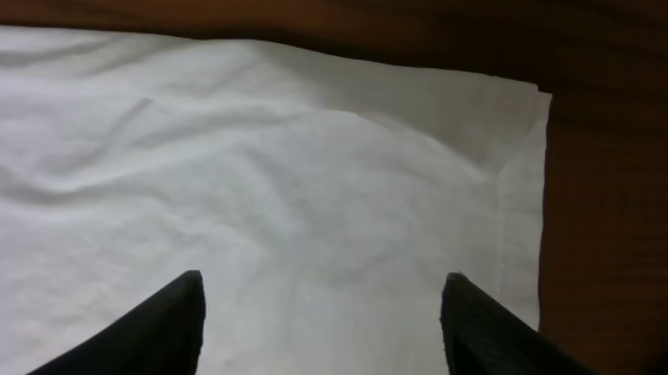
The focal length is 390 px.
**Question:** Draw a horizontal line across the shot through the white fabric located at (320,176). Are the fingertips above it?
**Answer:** no

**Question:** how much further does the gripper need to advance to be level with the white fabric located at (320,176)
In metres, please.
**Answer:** 0.10 meters

